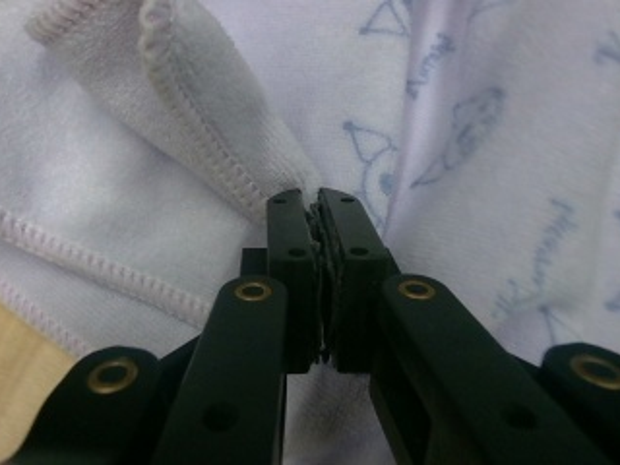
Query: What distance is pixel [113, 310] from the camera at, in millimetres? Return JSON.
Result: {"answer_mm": 121}
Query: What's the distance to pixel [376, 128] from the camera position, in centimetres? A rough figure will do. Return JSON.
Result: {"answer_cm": 12}
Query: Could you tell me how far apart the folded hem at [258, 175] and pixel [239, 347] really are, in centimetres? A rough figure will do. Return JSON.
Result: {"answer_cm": 6}
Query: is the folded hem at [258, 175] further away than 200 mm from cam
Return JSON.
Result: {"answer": false}
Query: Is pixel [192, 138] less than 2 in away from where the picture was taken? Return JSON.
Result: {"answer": false}
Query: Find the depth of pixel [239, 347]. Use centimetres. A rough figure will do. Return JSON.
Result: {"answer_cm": 6}
